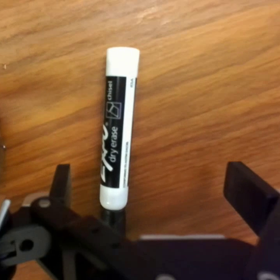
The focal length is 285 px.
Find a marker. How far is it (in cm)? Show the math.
Pixel: (119, 124)
Edges: (102, 139), (131, 141)
Span in the image = sqrt((131 - 102)^2 + (141 - 139)^2) = 29 px
Actual span ≈ 1.7 cm
Depth = focal length * actual span / span in the image = 285 * 1.7 / 29 = 16.7 cm
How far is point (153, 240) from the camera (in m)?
0.095
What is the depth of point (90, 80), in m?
0.173
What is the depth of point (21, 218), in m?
0.112
